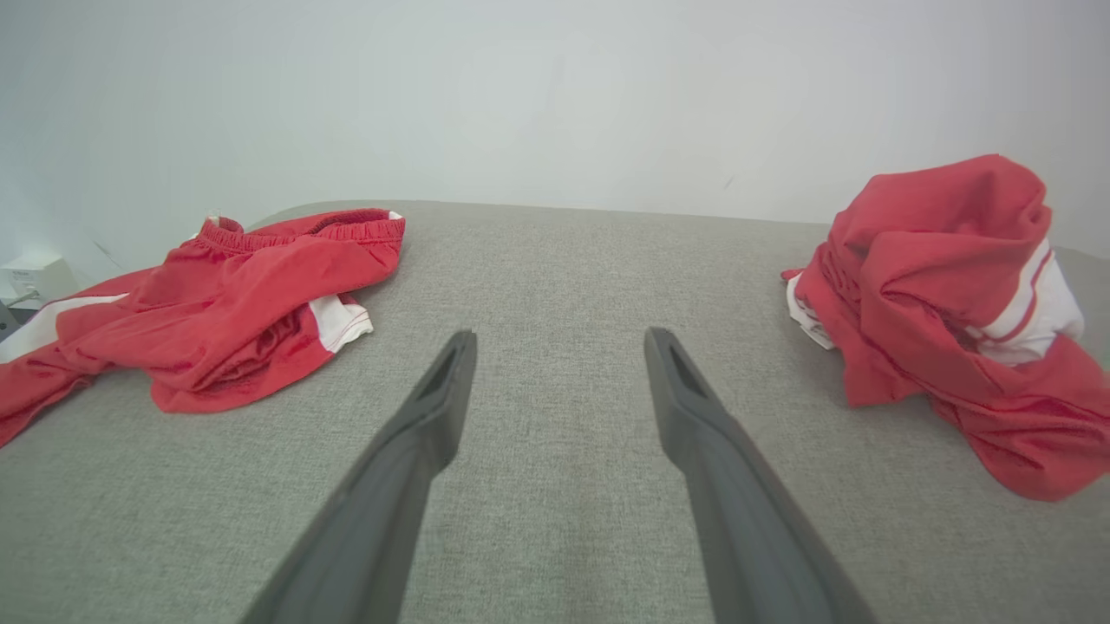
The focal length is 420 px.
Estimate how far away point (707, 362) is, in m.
0.257
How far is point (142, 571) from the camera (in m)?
0.166
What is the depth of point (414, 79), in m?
0.574
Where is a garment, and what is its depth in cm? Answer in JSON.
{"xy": [930, 287], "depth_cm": 18.9}
